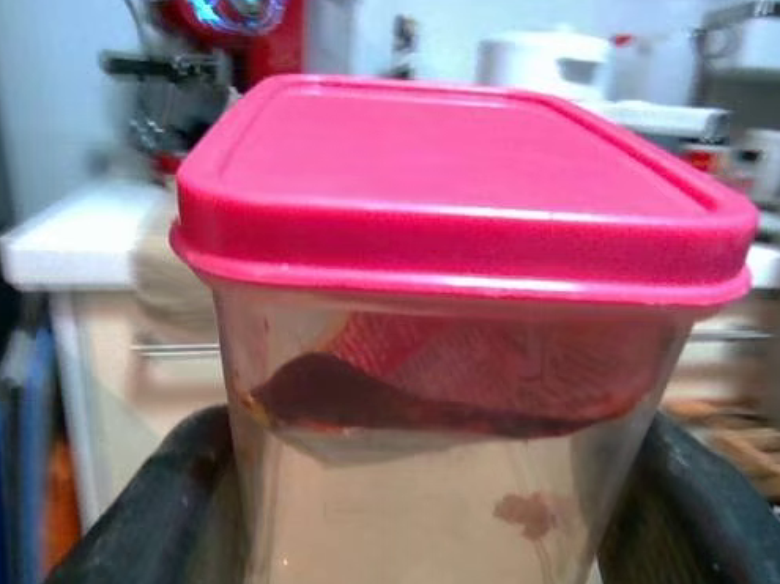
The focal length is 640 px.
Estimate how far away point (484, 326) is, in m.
0.063
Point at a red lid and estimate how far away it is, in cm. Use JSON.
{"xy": [330, 183], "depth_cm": 6.1}
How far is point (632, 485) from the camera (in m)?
0.081
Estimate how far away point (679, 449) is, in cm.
7.5
